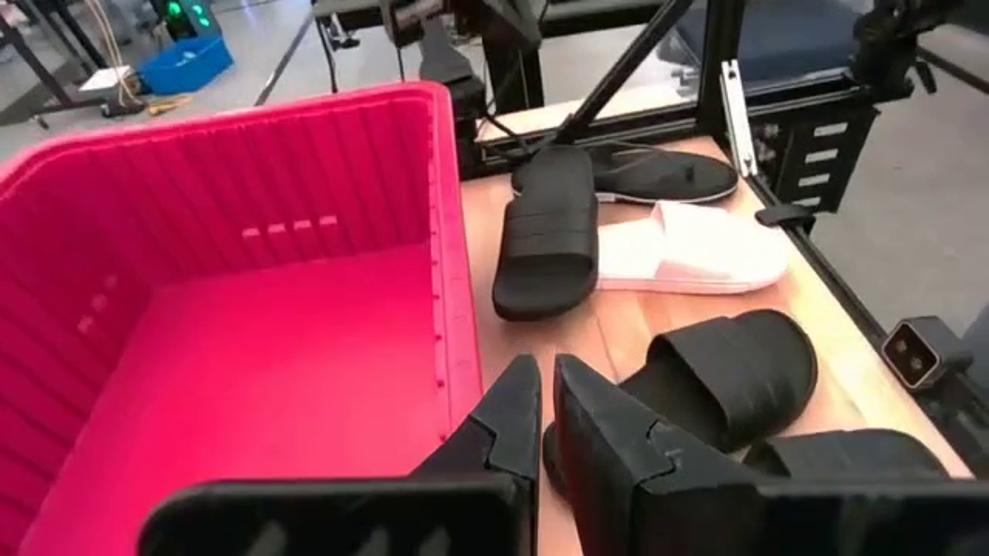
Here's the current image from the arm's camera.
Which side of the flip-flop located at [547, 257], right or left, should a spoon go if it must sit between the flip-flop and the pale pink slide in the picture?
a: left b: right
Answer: b: right
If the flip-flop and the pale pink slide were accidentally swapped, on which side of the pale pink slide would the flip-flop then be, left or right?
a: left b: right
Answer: b: right
